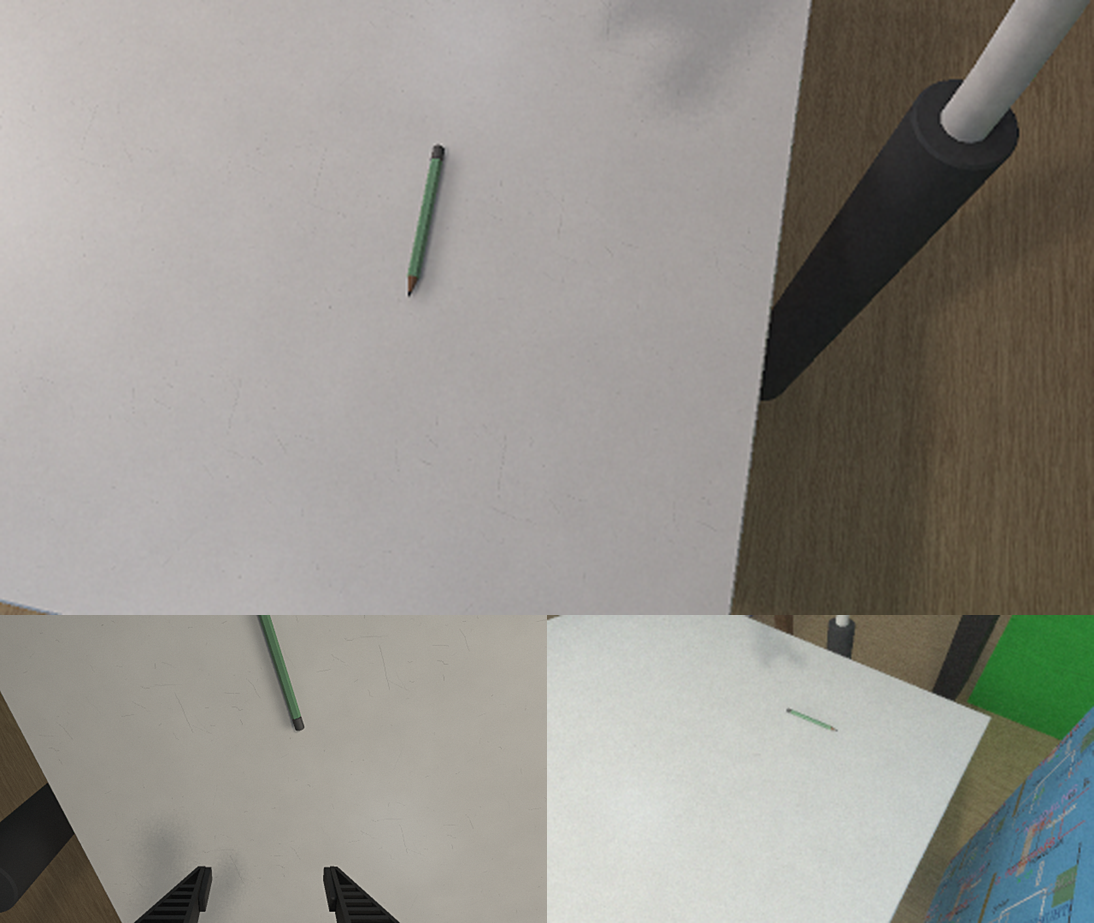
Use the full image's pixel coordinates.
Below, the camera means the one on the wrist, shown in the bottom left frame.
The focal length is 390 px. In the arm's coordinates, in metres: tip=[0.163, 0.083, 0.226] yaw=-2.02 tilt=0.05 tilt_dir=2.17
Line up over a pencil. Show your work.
Pencil: at (281, 671)
Spot straight below the gripper: (276, 694)
Offset right in the image ≈ 0.005 m
Offset up in the image ≈ 0.025 m
Image right, in the arm's axes = (cos(yaw), sin(yaw)) = (cos(-2.02), sin(-2.02)) = (-0.434, -0.901)
Image up, in the arm's axes = (-sin(yaw), cos(yaw)) = (0.901, -0.434)
Move = offset right · image right + offset up · image up = 0.005 · (-0.434, -0.901) + 0.025 · (0.901, -0.434) = (0.020, -0.015) m
Goal = tip + move = (0.163, 0.083) + (0.020, -0.015) = (0.183, 0.068) m
Distance to move = √(0.020² + (-0.015)²) = 0.025 m
Already lined up (within 0.02 m)? 0.025 ≥ 0.02, so no
